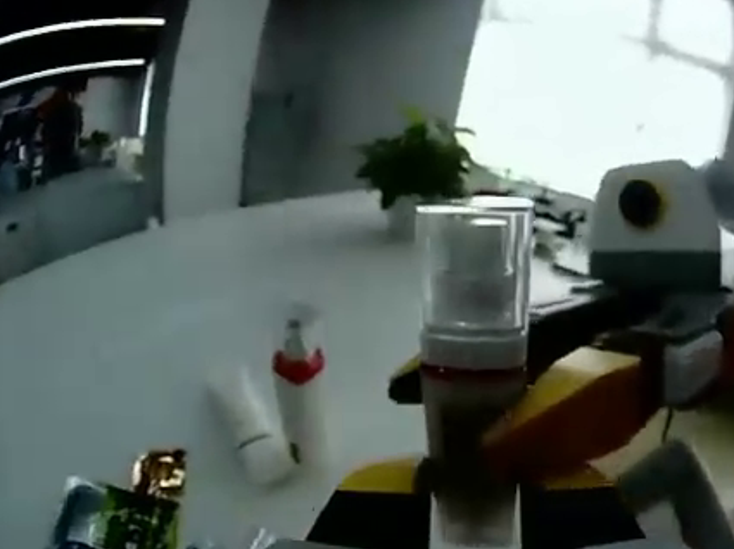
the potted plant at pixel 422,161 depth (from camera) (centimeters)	94.8
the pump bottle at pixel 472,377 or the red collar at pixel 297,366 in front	pump bottle
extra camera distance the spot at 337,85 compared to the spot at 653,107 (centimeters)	121.4
